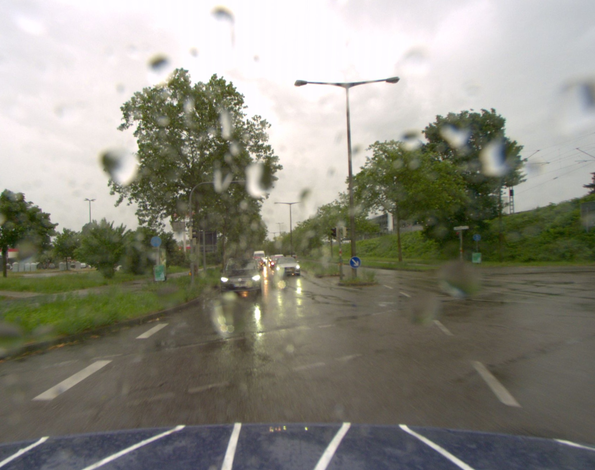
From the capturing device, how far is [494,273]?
84.6 feet

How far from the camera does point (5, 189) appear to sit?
2208cm

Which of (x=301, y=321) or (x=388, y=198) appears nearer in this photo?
(x=301, y=321)

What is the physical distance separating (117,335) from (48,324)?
1.54 metres

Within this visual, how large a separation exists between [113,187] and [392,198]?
2399cm

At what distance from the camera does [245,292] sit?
1391 cm

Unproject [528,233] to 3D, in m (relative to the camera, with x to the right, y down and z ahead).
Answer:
(23.63, 0.09, 39.54)

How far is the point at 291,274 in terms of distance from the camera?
962 inches

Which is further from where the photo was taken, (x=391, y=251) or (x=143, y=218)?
(x=391, y=251)

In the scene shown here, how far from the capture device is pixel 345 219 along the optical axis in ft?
166

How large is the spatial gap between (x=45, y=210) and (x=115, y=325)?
25.2 metres

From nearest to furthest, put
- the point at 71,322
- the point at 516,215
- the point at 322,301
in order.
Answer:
the point at 71,322
the point at 322,301
the point at 516,215

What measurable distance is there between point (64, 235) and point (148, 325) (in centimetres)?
5420

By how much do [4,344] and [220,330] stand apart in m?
4.26

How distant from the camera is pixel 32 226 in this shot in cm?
2173

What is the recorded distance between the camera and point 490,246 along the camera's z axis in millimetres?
41757

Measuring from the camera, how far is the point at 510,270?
2766 cm

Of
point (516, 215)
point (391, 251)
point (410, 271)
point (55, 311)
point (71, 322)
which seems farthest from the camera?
point (391, 251)

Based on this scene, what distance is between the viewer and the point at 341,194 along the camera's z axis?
181ft

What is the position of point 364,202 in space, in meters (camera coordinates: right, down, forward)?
(6.18, -3.16, 34.54)

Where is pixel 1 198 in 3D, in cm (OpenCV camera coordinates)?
(-2201, -284, 2054)

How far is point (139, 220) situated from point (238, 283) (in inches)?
417

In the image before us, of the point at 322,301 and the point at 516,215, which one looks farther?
the point at 516,215
